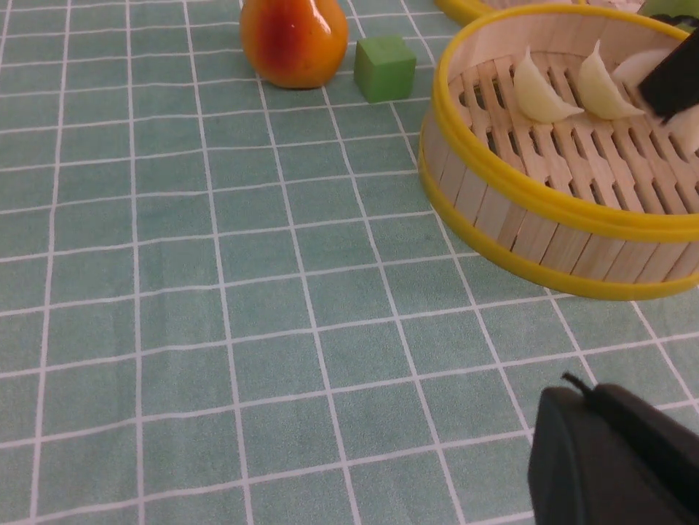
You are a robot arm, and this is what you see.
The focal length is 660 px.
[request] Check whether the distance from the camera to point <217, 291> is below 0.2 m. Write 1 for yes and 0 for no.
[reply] 0
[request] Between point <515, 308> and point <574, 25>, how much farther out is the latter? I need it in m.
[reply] about 0.11 m
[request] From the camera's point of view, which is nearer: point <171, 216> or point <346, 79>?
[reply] point <171, 216>
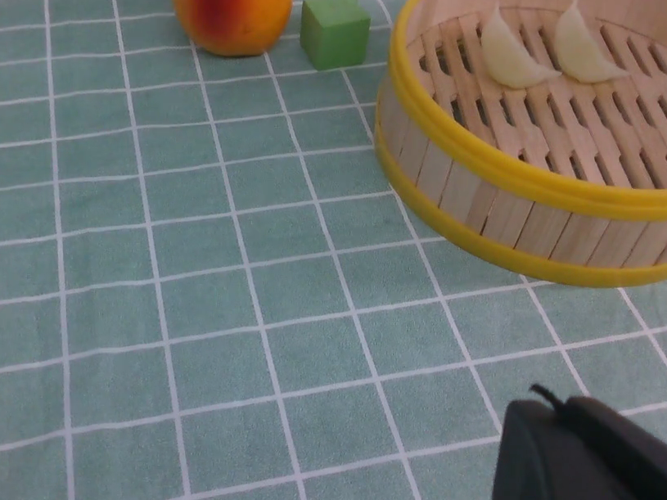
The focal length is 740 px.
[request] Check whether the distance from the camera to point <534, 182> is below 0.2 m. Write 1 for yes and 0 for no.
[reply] 0
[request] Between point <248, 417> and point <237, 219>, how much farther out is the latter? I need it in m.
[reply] about 0.08 m
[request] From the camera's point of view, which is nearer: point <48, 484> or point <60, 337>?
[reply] point <48, 484>
